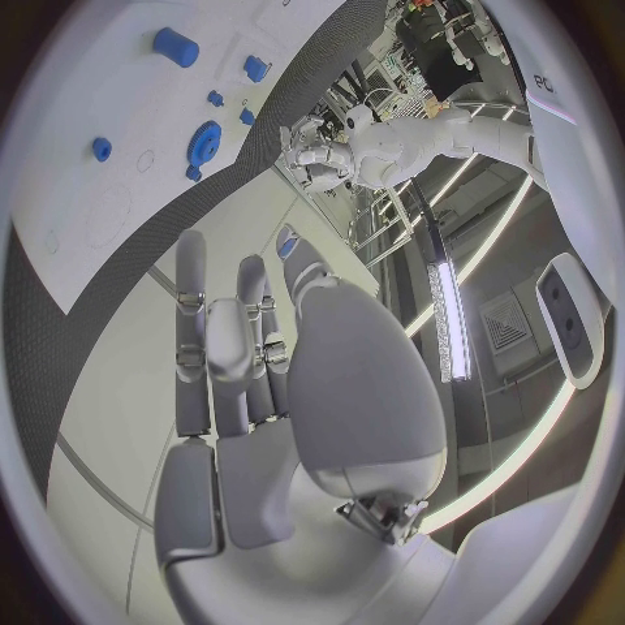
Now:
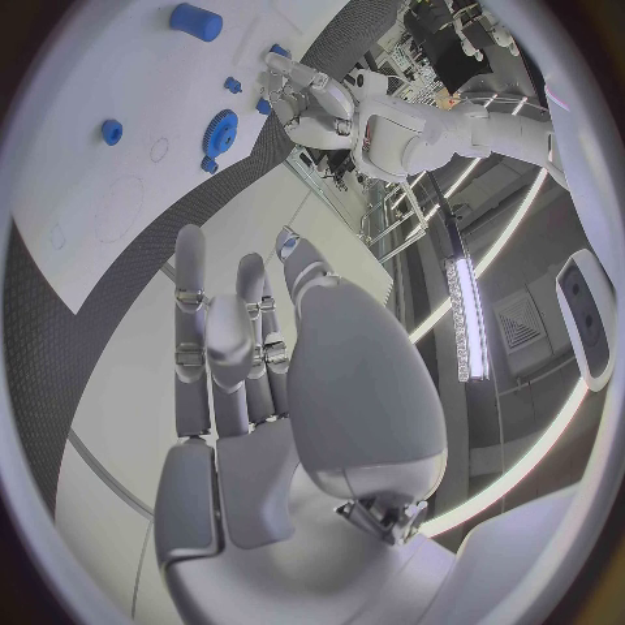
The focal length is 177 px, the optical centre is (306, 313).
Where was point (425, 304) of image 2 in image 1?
[411, 308]
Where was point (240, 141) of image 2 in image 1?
[223, 150]
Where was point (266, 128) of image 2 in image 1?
[251, 136]
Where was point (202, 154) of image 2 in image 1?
[186, 163]
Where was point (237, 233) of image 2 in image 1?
[224, 237]
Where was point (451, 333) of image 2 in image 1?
[434, 337]
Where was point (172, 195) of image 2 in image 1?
[158, 203]
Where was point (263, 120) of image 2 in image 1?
[247, 129]
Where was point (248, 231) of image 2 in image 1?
[235, 235]
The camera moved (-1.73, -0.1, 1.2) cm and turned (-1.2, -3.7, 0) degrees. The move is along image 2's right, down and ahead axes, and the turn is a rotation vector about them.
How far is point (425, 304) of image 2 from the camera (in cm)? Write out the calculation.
Match in image 1: (411, 308)
Lens distortion: too large to triangulate
Depth by eye ≈ 232.5 cm
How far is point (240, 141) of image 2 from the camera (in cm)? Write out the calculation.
Match in image 1: (223, 150)
Lens distortion: too large to triangulate
Depth by eye ≈ 25.9 cm
